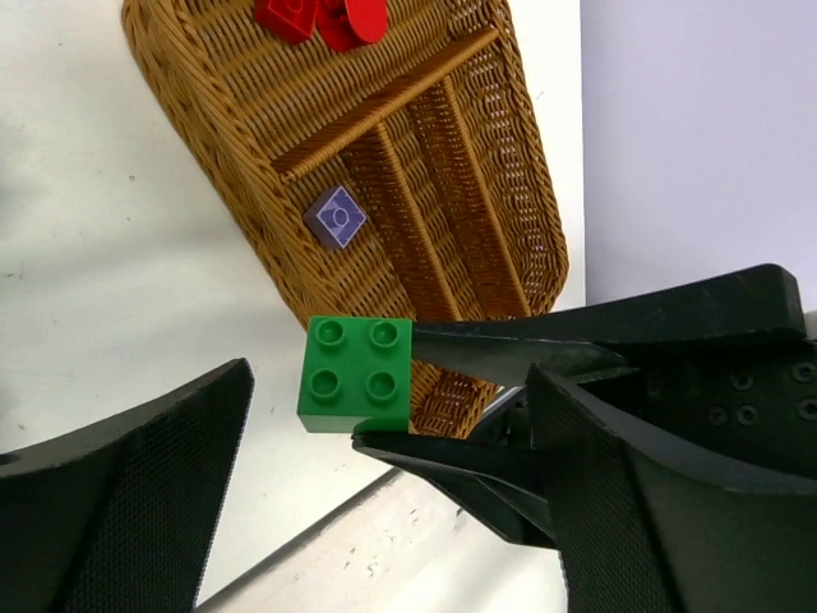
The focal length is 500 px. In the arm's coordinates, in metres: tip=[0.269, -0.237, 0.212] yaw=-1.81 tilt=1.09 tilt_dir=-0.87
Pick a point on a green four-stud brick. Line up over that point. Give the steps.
Green four-stud brick: at (356, 373)
Going straight down, the gripper lands at: (376, 366)
Gap right in the picture ≈ -0.007 m
Gap up in the picture ≈ -0.002 m
Picture right, in the arm's axes = (cos(yaw), sin(yaw)) = (cos(-1.81), sin(-1.81)) = (-0.237, -0.972)
Picture up, in the arm's axes = (-sin(yaw), cos(yaw)) = (0.972, -0.237)
Move = gap right × picture right + gap up × picture up = -0.007 × (-0.237, -0.972) + (-0.002) × (0.972, -0.237) = (0.000, 0.007) m
Target = tip + move = (0.269, -0.237) + (0.000, 0.007) = (0.269, -0.230) m
Length of the move = √(0.000² + 0.007²) = 0.007 m
Lined up before moving (within 0.02 m)? 0.007 < 0.02, so yes
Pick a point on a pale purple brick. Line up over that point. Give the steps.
Pale purple brick: at (336, 219)
Going straight down, the gripper lands at: (376, 366)
Gap right in the picture ≈ 0.128 m (as if seen from straight overhead; perspective puts the point's pixel left of the landing spot)
Gap up in the picture ≈ 0.064 m
Picture right, in the arm's axes = (cos(yaw), sin(yaw)) = (cos(-1.81), sin(-1.81)) = (-0.237, -0.972)
Picture up, in the arm's axes = (-sin(yaw), cos(yaw)) = (0.972, -0.237)
Move = gap right × picture right + gap up × picture up = 0.128 × (-0.237, -0.972) + 0.064 × (0.972, -0.237) = (0.032, -0.140) m
Target = tip + move = (0.269, -0.237) + (0.032, -0.140) = (0.301, -0.377) m
Length of the move = √(0.032² + (-0.140)²) = 0.144 m
Lined up before moving (within 0.02 m)? 0.144 ≥ 0.02, so no
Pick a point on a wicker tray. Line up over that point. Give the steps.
Wicker tray: at (421, 153)
Going straight down, the gripper lands at: (376, 366)
Gap right in the picture ≈ 0.235 m
Gap up in the picture ≈ 0.130 m
Picture right, in the arm's axes = (cos(yaw), sin(yaw)) = (cos(-1.81), sin(-1.81)) = (-0.237, -0.972)
Picture up, in the arm's axes = (-sin(yaw), cos(yaw)) = (0.972, -0.237)
Move = gap right × picture right + gap up × picture up = 0.235 × (-0.237, -0.972) + 0.130 × (0.972, -0.237) = (0.071, -0.259) m
Target = tip + move = (0.269, -0.237) + (0.071, -0.259) = (0.340, -0.496) m
Length of the move = √(0.071² + (-0.259)²) = 0.269 m
Lined up before moving (within 0.02 m)? 0.269 ≥ 0.02, so no
